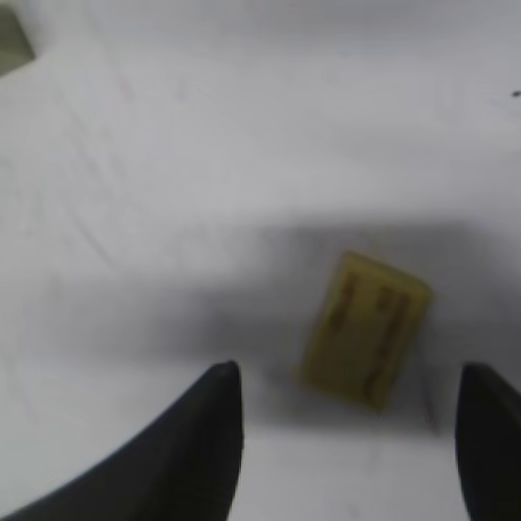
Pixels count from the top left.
Operator: Give the end-effector-frame move to the yellow eraser, all three parts.
Robot: Right 0cm; up 1cm; forward 2cm.
